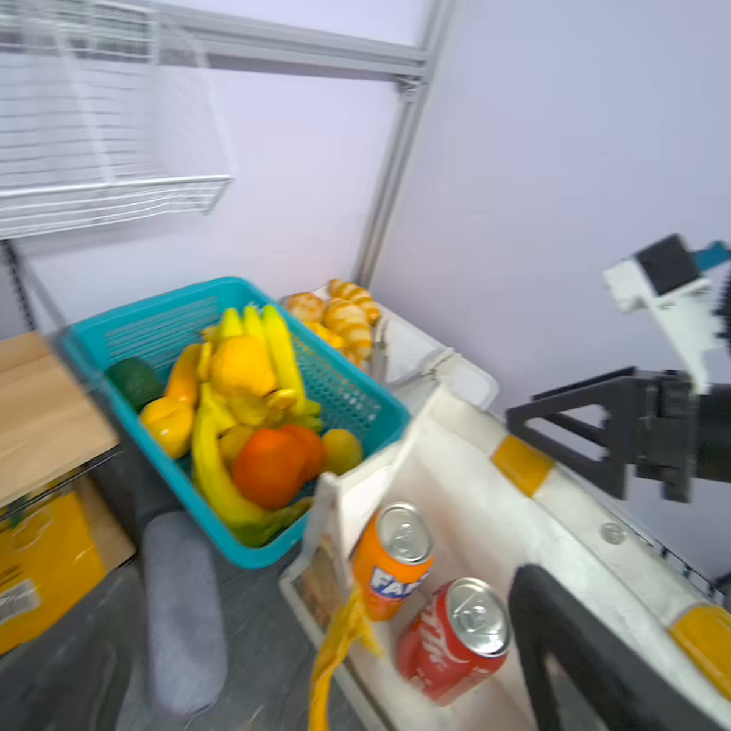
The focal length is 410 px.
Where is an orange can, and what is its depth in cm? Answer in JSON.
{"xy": [393, 552], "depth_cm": 34.8}
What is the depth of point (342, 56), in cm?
54.4
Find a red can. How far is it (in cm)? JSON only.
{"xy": [454, 643], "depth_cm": 31.4}
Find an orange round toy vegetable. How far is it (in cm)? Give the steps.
Pixel: (271, 460)
Endpoints: (241, 450), (300, 486)
Apparent span = √((300 - 241)² + (486 - 450)²) = 69 px
Real span ≈ 6.8 cm
Distance from the camera = focal length · real span / apparent span = 410 · 6.8 / 69 = 40.4 cm
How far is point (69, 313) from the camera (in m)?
0.513
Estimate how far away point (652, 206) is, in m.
0.525
